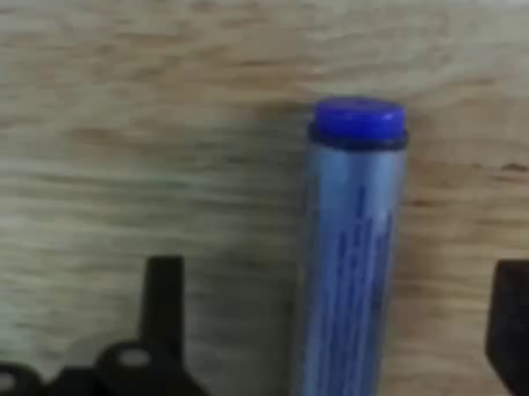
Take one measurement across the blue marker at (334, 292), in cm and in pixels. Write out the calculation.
True size ≈ 1.7 cm
Opposite edges: (299, 290), (385, 296)
Apparent size = √((385 − 299)² + (296 − 290)²) = 86 px
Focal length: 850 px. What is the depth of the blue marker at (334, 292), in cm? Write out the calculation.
Distance from the camera = focal length × true size ÷ apparent size = 850 × 1.7 ÷ 86 = 16.8 cm
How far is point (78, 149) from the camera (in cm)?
17.1
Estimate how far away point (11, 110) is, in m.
0.17
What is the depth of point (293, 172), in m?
0.17
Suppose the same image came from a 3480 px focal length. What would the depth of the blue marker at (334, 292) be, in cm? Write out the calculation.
Distance from the camera = focal length × true size ÷ apparent size = 3480 × 1.7 ÷ 86 = 68.8 cm
